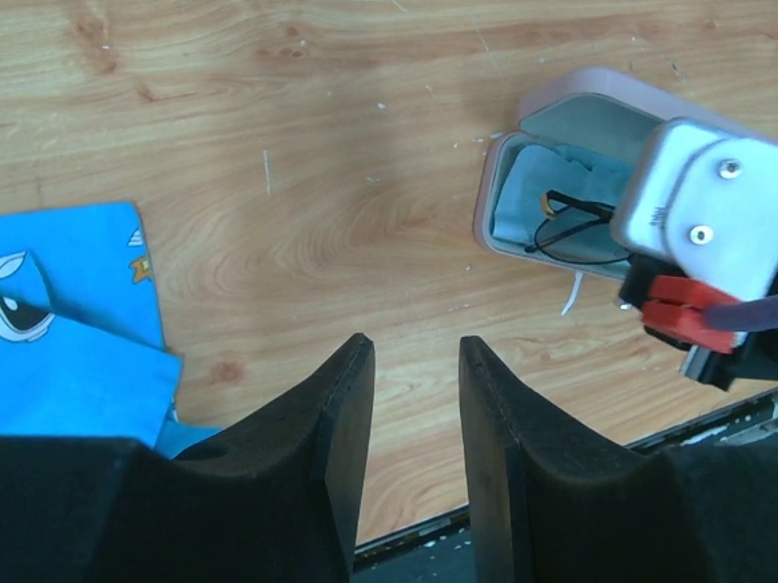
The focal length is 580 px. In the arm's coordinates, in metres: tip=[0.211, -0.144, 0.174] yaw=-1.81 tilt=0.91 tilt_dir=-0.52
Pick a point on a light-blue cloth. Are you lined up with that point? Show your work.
Light-blue cloth: at (3, 322)
Spot straight below the gripper: (313, 296)
Error right in the picture ≈ -0.138 m
Error up in the picture ≈ -0.011 m
Picture right, in the arm's axes = (cos(yaw), sin(yaw)) = (cos(-1.81), sin(-1.81)) = (-0.237, -0.972)
Picture up, in the arm's axes = (-sin(yaw), cos(yaw)) = (0.972, -0.237)
Move = error right × picture right + error up × picture up = -0.138 × (-0.237, -0.972) + (-0.011) × (0.972, -0.237) = (0.022, 0.137) m
New position = tip + move = (0.211, -0.144) + (0.022, 0.137) = (0.233, -0.007) m
Distance to move = √(0.022² + 0.137²) = 0.139 m
Lined up (within 0.02 m)? 0.139 ≥ 0.02, so no
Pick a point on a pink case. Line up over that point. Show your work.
Pink case: at (596, 111)
Spot straight below the gripper: (313, 296)
Error right in the picture ≈ 0.122 m
Error up in the picture ≈ 0.094 m
Picture right, in the arm's axes = (cos(yaw), sin(yaw)) = (cos(-1.81), sin(-1.81)) = (-0.237, -0.972)
Picture up, in the arm's axes = (-sin(yaw), cos(yaw)) = (0.972, -0.237)
Move = error right × picture right + error up × picture up = 0.122 × (-0.237, -0.972) + 0.094 × (0.972, -0.237) = (0.062, -0.141) m
New position = tip + move = (0.211, -0.144) + (0.062, -0.141) = (0.273, -0.285) m
Distance to move = √(0.062² + (-0.141)²) = 0.154 m
Lined up before moving (within 0.02 m)? 0.154 ≥ 0.02, so no
